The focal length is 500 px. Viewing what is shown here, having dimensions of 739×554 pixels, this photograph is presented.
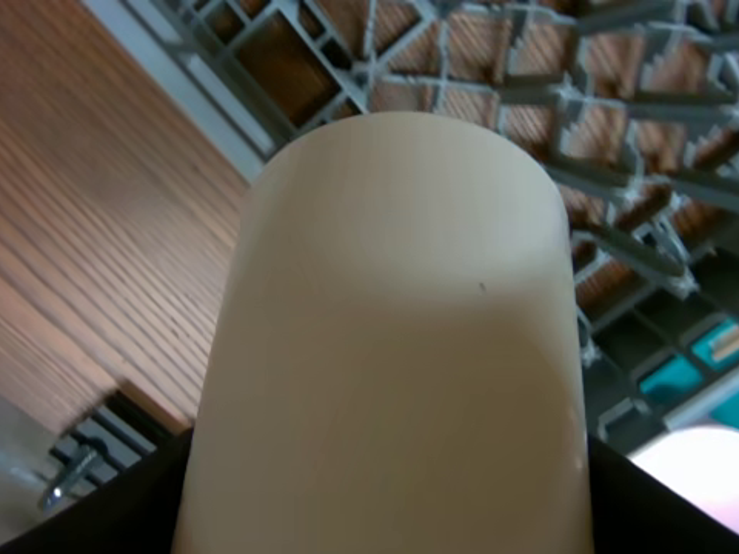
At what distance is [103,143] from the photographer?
27.7cm

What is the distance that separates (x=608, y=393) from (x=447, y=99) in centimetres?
18.2

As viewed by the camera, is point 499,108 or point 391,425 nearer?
point 391,425

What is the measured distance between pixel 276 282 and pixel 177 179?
23.6 centimetres

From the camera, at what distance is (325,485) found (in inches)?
2.37

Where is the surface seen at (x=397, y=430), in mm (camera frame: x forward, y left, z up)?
(62, -4, -19)

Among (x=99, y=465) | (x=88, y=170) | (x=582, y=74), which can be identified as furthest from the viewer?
(x=99, y=465)

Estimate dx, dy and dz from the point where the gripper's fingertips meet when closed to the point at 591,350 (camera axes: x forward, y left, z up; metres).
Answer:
(0.207, -0.134, -0.011)

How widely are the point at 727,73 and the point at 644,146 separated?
54mm

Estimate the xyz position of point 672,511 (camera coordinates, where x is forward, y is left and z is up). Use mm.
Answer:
(63, -39, -30)

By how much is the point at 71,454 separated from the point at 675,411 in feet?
1.17

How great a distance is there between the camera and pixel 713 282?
27.5 centimetres

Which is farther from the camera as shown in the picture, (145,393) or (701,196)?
(145,393)

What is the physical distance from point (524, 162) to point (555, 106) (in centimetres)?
19.9

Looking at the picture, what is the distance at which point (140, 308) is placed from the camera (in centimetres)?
31.3

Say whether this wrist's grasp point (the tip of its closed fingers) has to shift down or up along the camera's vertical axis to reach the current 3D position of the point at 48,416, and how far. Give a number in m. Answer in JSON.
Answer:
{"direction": "down", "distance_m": 0.059}

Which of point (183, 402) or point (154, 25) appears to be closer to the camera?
point (154, 25)

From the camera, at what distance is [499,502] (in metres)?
0.06

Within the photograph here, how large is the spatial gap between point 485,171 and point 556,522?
53mm

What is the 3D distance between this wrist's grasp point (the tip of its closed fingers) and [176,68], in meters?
0.15

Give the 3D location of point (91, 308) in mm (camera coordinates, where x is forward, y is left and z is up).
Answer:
(312, 170, -19)

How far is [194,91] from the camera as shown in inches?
6.84

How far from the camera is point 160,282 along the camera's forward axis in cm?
30.7

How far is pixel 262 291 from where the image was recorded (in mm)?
77

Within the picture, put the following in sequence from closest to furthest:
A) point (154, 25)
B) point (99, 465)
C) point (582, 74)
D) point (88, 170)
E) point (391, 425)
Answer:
1. point (391, 425)
2. point (154, 25)
3. point (582, 74)
4. point (88, 170)
5. point (99, 465)

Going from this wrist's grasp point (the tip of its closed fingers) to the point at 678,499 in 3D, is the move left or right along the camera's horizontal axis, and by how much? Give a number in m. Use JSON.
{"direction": "right", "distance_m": 0.039}

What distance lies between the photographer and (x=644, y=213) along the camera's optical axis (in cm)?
28.9
